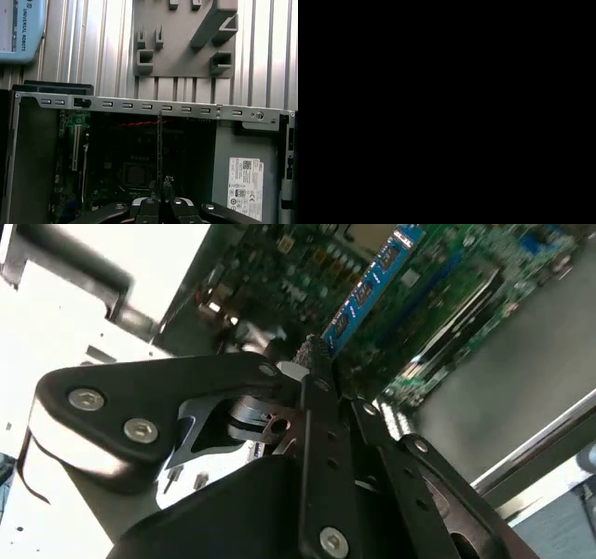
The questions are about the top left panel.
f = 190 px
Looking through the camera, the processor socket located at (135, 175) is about 0.353 metres away.
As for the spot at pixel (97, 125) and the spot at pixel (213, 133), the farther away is the spot at pixel (97, 125).
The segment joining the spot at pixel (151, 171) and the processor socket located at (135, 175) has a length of 0.032 metres.
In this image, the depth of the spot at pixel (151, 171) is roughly 0.355 metres.
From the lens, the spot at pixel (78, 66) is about 0.377 metres away.
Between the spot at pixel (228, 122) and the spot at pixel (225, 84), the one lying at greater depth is the spot at pixel (225, 84).
